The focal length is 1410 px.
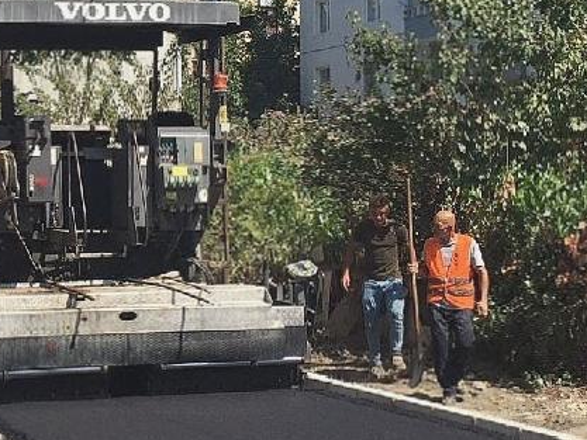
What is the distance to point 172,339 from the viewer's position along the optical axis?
10355mm

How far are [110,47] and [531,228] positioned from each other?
3.98m

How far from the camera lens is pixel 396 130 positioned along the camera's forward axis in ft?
39.6

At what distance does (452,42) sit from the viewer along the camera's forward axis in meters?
11.2

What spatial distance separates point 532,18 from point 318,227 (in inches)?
162

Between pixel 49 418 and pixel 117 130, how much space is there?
2994mm

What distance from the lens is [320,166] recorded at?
508 inches

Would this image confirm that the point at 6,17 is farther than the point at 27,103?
No

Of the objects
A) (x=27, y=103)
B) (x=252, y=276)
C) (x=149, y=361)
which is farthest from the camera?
(x=27, y=103)

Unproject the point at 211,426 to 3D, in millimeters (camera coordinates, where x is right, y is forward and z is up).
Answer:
(-545, 9379, -1381)

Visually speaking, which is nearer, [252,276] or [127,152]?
[127,152]

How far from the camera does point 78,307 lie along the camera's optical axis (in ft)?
33.7

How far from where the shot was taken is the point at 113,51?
12.6m

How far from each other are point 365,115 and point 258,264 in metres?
2.75

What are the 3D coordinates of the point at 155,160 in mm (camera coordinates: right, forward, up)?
(-1095, 11146, 469)

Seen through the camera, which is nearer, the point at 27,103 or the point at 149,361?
the point at 149,361

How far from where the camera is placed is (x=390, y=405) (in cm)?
1034

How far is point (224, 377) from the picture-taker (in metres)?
10.9

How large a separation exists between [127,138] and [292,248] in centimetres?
345

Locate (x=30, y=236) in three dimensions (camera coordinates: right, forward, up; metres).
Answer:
(-2.10, 11.18, -0.13)

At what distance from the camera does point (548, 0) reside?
35.2ft

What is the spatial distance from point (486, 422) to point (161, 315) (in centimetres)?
253

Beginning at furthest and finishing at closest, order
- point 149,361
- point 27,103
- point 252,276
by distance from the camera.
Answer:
point 27,103 > point 252,276 > point 149,361
